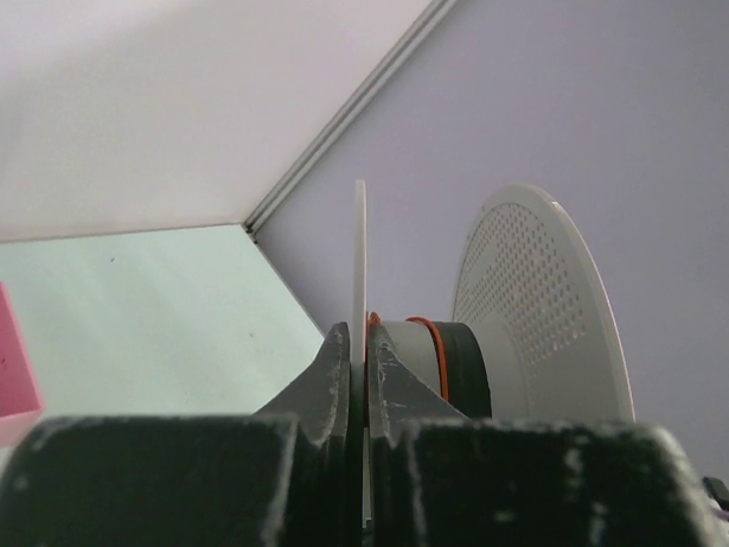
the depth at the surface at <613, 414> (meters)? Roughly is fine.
Roughly 0.11 meters.

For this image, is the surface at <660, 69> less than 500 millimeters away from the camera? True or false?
False.

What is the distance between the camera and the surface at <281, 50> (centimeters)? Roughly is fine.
Roughly 64 centimeters.

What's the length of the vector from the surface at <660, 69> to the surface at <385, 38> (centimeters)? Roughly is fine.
Roughly 43 centimeters.

